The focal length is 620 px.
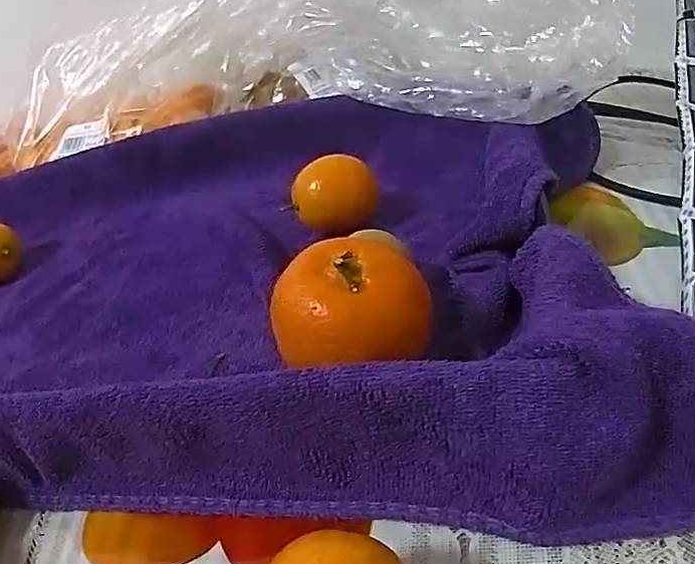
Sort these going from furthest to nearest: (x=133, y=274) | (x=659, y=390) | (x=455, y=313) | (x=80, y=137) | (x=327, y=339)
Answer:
(x=80, y=137) → (x=133, y=274) → (x=455, y=313) → (x=327, y=339) → (x=659, y=390)

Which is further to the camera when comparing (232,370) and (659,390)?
(232,370)

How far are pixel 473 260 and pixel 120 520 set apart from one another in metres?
0.133

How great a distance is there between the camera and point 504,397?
119mm

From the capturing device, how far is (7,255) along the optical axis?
0.939 feet

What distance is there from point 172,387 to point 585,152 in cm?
20.7

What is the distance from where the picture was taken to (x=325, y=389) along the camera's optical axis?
128 mm

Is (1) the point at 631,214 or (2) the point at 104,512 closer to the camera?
(2) the point at 104,512

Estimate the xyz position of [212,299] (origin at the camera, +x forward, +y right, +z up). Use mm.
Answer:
(227, -50, -6)

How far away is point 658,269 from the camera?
205mm

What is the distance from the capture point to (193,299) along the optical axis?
0.230 metres

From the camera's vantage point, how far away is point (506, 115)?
238mm

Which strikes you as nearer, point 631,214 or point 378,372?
point 378,372

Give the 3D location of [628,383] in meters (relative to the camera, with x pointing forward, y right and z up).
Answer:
(0.115, 0.057, -0.018)

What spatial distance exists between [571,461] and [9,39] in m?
0.554

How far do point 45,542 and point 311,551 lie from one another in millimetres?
98

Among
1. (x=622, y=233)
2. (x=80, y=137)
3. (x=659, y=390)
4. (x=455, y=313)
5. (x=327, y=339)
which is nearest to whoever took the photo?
(x=659, y=390)

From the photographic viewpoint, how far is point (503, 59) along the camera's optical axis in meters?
0.276

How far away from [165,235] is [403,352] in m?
0.171

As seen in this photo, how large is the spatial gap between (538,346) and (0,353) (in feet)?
0.713

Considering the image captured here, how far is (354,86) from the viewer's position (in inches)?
11.64

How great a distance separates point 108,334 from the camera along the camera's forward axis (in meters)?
0.224

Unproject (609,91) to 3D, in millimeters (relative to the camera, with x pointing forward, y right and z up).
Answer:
(322, 145, 116)
